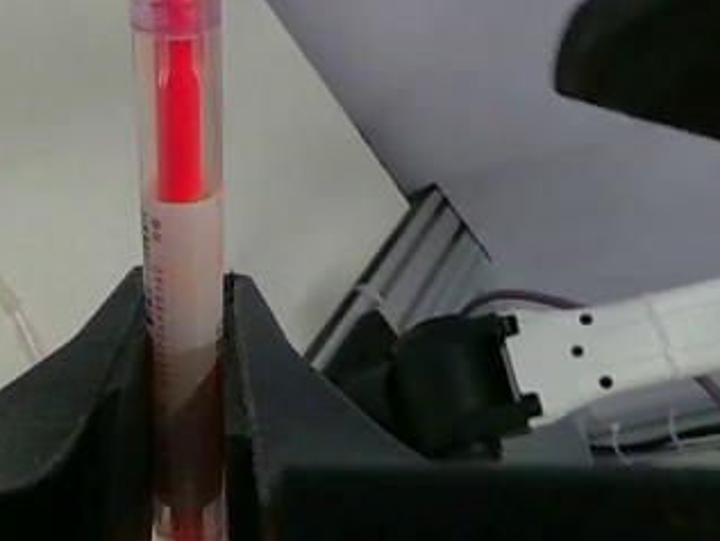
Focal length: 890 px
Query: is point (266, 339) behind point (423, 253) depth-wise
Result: No.
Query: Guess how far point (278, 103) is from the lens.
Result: Point (278, 103) appears at a camera distance of 28.1 inches.
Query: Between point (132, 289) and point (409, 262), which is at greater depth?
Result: As for point (132, 289) and point (409, 262), the farther away is point (409, 262).
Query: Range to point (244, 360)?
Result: The camera sees point (244, 360) at a depth of 4.0 inches.
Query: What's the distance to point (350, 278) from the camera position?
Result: The distance from the camera to point (350, 278) comes out to 28.0 inches.
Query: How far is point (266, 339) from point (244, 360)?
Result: In the real scene, point (266, 339) and point (244, 360) are separated by 0.3 inches, point to point.
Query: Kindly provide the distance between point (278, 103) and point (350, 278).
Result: A straight line from point (278, 103) to point (350, 278) would be 6.0 inches long.
